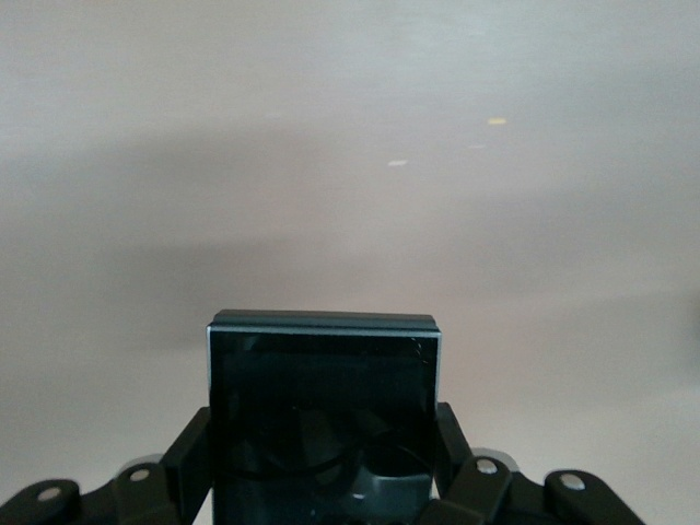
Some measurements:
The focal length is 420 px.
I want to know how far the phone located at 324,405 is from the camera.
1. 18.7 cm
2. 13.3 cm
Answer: 2
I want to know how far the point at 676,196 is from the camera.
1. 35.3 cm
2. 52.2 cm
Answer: 1
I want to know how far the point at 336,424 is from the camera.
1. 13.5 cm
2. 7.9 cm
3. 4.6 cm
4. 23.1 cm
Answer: 1
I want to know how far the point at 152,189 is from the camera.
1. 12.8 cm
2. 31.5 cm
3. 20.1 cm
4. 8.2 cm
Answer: 2
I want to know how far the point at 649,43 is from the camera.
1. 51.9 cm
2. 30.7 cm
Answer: 2
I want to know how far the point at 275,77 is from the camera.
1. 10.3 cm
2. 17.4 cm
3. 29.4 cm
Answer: 3
